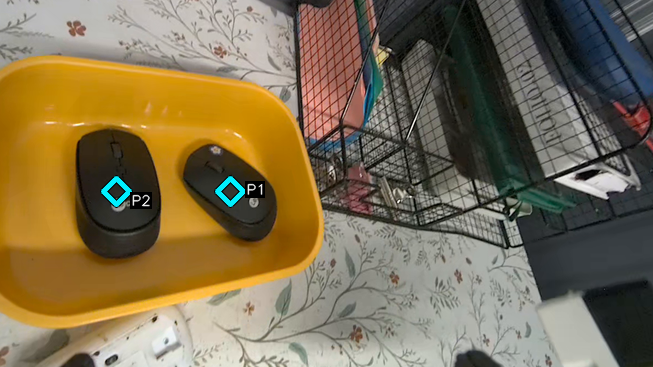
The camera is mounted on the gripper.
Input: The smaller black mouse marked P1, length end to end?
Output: approximately 96 mm
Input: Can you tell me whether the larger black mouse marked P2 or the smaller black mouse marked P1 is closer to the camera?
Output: the larger black mouse
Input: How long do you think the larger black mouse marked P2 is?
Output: approximately 95 mm
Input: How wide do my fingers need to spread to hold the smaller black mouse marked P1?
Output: approximately 55 mm
